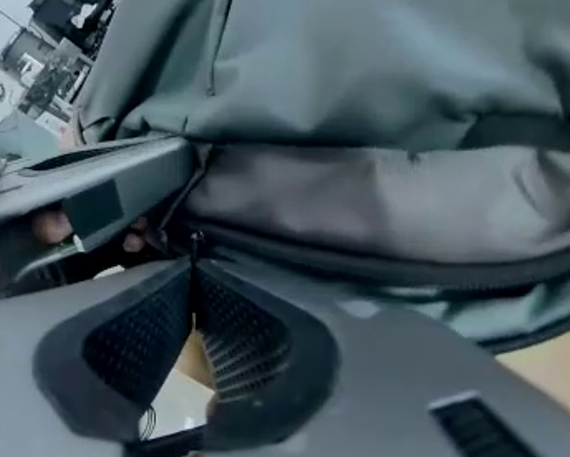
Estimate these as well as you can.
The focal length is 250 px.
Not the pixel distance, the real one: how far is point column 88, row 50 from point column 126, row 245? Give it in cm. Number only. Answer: 366.6
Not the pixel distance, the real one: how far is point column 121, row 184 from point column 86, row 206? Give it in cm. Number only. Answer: 2.0
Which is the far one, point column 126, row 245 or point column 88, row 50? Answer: point column 88, row 50
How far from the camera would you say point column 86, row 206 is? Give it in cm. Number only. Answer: 8.9
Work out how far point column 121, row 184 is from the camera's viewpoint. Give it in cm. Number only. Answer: 10.0
